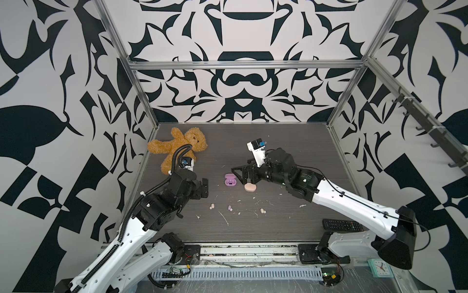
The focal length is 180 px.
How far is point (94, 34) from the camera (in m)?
0.766
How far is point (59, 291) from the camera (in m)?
0.385
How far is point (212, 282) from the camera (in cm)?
69.8
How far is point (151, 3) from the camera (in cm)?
76.6
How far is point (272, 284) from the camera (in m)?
0.697
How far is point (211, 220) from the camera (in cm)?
85.2
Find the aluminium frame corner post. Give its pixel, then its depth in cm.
(343, 101), 112.8 cm
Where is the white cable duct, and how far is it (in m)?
(196, 272), 0.717 m
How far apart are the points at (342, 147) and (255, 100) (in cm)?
63.1
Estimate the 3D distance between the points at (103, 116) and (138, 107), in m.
0.301
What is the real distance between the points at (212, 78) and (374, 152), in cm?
91.2
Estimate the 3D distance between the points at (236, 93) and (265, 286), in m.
0.947
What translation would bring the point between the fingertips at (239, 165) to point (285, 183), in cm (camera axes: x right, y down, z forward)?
13.1, 3.2, -16.9
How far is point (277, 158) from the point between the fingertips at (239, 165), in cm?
21.7
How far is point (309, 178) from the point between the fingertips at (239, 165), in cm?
27.0
